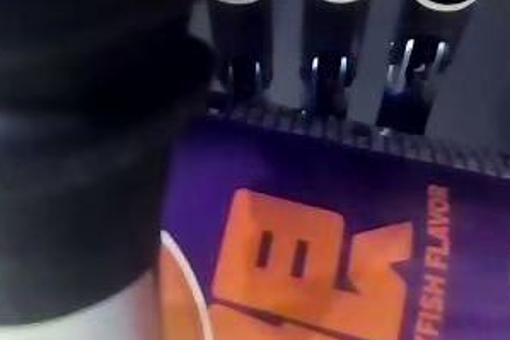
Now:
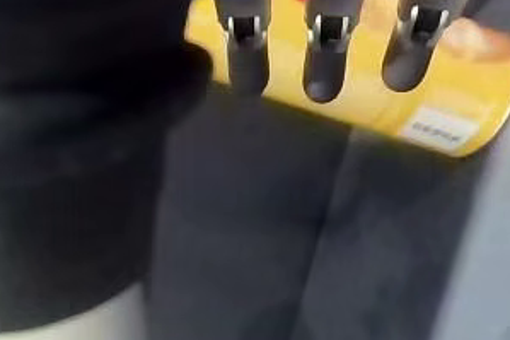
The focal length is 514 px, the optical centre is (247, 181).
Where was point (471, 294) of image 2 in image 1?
out of view
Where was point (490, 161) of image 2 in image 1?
out of view
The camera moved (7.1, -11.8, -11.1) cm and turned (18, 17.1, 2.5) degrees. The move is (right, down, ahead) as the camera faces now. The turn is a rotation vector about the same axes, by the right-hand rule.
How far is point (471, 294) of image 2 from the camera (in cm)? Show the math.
In image 1: out of view, so can't triangulate
Depth by eye: about 22.3 cm
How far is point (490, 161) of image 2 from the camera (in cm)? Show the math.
In image 1: out of view, so can't triangulate
Depth by eye: about 23.1 cm
